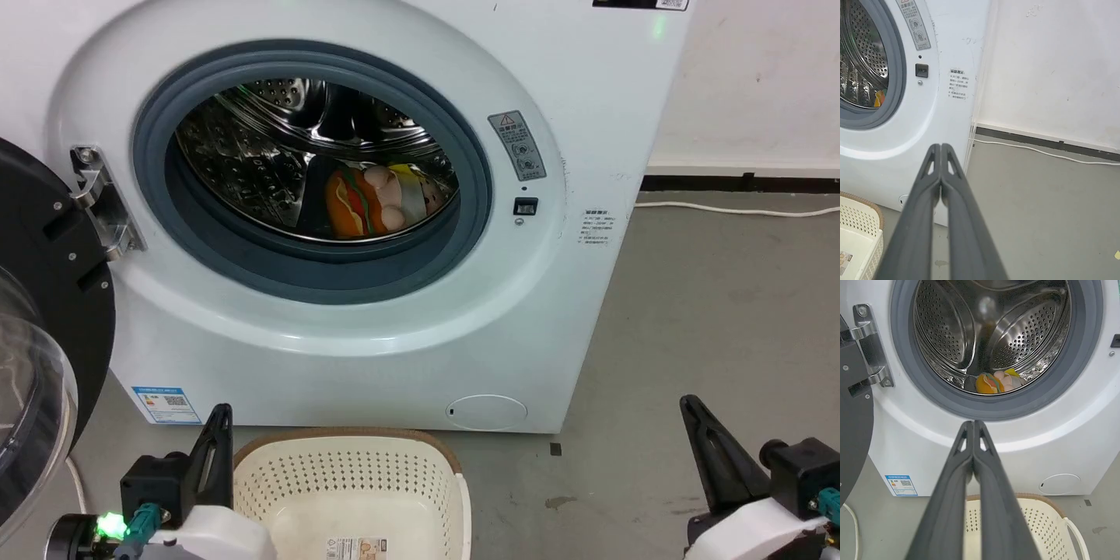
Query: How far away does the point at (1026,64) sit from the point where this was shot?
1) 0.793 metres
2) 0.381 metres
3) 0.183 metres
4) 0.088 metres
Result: 1) 0.793 metres
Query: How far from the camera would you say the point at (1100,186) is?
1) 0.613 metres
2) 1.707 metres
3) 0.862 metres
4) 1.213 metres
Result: 3) 0.862 metres
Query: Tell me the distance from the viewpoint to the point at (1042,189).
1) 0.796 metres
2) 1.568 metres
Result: 1) 0.796 metres
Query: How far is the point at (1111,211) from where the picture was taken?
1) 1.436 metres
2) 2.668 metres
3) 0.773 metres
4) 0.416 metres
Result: 3) 0.773 metres
